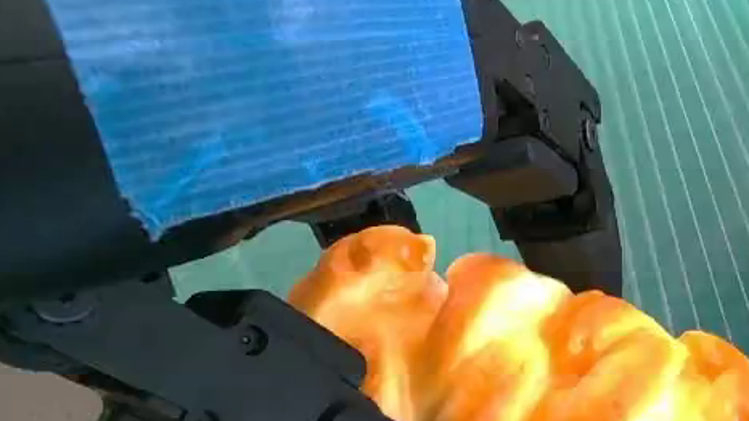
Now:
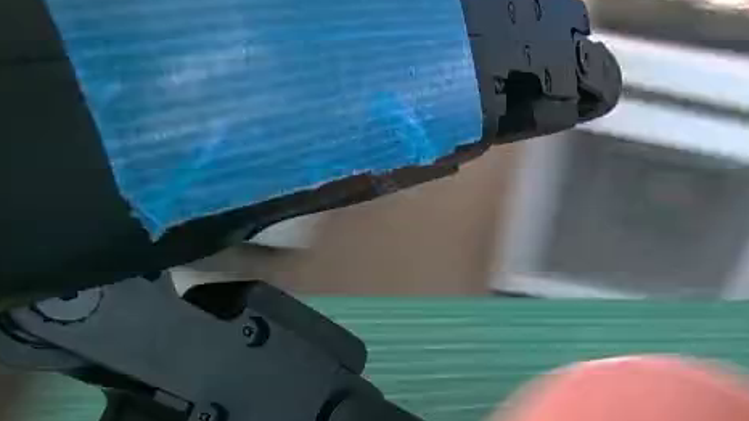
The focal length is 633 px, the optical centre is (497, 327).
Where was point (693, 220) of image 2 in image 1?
out of view
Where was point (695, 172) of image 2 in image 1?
out of view
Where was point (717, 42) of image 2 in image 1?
out of view
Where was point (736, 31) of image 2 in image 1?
out of view
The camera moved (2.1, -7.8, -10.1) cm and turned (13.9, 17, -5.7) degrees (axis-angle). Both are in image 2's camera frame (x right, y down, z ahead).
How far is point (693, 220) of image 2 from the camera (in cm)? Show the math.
In image 1: out of view, so can't triangulate
Depth by eye ≈ 135.5 cm
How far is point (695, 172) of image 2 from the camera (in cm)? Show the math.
In image 1: out of view, so can't triangulate
Depth by eye ≈ 129.0 cm
